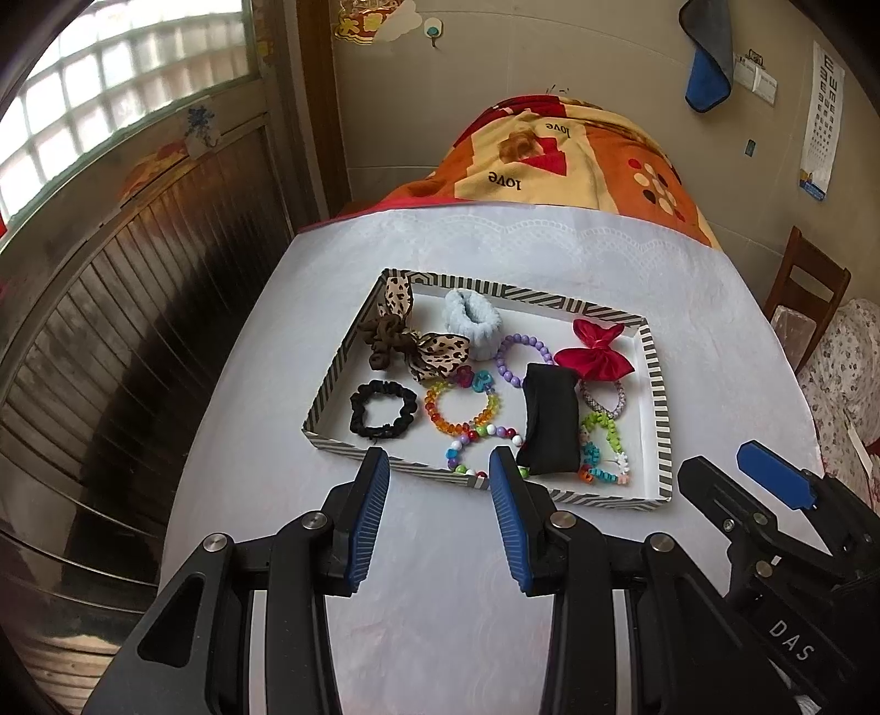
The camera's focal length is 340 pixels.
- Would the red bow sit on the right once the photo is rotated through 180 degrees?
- no
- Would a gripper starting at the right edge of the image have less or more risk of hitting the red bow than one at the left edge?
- more
